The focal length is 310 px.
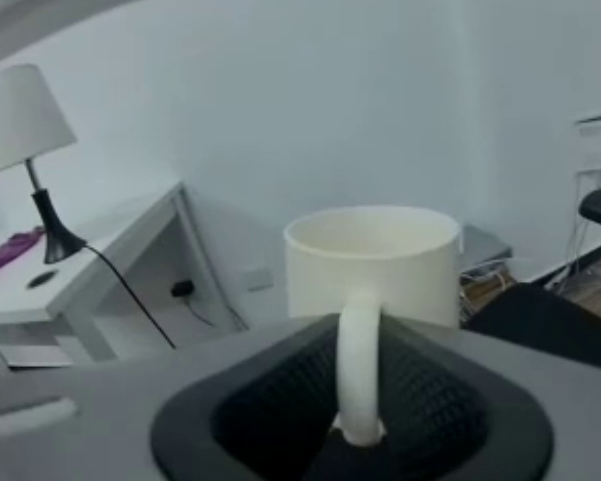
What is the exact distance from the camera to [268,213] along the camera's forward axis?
961 millimetres

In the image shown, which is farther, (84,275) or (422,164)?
(422,164)

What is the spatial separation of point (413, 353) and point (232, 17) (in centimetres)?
88.8

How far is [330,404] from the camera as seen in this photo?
111 mm

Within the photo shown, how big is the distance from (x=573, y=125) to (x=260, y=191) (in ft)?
3.459

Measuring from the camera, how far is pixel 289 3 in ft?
2.191

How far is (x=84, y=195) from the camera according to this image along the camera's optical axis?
94.3cm

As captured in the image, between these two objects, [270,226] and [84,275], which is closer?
[84,275]

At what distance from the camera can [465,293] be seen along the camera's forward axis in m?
0.762

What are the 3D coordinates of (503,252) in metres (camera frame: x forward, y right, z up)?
(0.786, 0.582, -0.060)

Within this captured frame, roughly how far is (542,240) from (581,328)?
2.476 feet

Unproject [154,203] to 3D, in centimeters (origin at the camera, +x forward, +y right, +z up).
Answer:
(76.5, -37.0, 8.1)

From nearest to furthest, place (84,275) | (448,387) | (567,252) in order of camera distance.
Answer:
(448,387) < (84,275) < (567,252)

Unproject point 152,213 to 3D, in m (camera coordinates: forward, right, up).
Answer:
(0.742, -0.361, 0.053)

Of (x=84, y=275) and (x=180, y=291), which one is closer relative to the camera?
(x=84, y=275)

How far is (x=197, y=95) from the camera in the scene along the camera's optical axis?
79.2 cm

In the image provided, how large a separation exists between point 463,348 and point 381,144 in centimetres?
85.0

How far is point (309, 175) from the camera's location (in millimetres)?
900

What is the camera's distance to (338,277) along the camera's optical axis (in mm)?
117

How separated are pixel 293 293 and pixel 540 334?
44.9cm

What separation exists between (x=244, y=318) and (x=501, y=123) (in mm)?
1107

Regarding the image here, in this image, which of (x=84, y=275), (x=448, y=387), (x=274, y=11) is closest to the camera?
(x=448, y=387)

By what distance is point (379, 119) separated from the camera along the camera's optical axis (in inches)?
32.20
